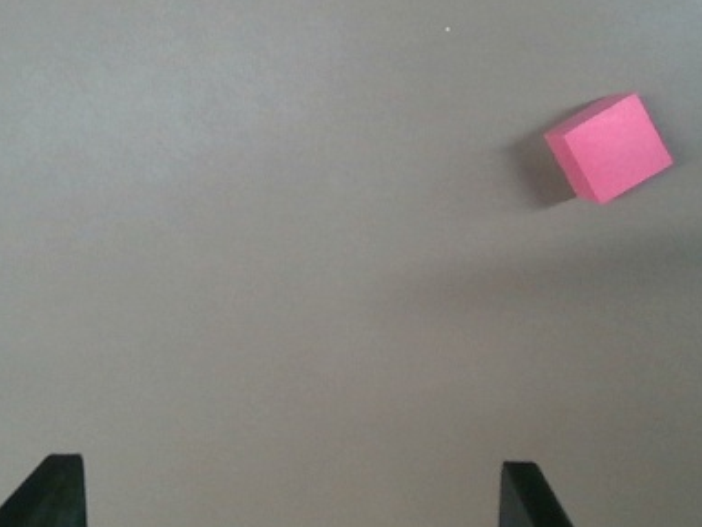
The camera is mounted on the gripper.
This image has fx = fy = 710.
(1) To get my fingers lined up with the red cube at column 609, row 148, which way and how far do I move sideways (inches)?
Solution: It comes to 8.1 inches to the right.
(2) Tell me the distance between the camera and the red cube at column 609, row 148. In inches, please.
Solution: 20.0 inches.
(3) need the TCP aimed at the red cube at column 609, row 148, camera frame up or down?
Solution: Go up to aim at the red cube at column 609, row 148.
